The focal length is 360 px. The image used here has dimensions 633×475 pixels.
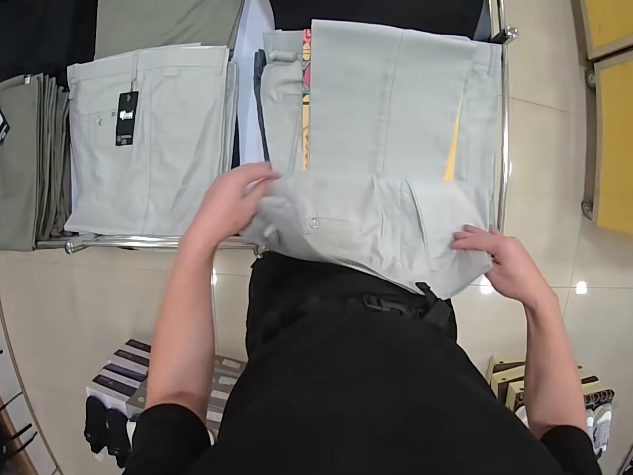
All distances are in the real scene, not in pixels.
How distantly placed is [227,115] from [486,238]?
471 millimetres

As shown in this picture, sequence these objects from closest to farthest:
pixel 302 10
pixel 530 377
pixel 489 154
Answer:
pixel 530 377 → pixel 302 10 → pixel 489 154

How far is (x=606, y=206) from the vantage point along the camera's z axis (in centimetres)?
100.9

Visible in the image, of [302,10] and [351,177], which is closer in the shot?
[302,10]

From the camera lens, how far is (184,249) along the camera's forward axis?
0.386 m

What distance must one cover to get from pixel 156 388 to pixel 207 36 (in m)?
0.584

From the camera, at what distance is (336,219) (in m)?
0.518

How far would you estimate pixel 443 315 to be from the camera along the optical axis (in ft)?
1.284

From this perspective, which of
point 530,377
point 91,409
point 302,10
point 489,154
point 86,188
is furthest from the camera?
point 91,409

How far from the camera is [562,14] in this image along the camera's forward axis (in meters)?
1.056

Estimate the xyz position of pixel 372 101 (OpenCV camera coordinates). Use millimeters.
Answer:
(79, -200, 489)

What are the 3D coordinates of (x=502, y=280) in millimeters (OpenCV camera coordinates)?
(227, 50, 392)

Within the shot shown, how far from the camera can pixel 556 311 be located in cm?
35.4

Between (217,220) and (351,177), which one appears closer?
(217,220)

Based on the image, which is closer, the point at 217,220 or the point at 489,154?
the point at 217,220

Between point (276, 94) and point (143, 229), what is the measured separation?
34.0 cm

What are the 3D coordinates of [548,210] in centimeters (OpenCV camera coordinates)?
(93.7, -12.6, 122.3)

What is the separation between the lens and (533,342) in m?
0.373

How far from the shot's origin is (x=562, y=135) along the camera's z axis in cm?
117.6

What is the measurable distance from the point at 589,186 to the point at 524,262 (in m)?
1.181

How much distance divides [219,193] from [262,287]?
0.612ft

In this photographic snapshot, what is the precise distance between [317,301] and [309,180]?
8.40 inches

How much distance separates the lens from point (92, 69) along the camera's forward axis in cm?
54.8
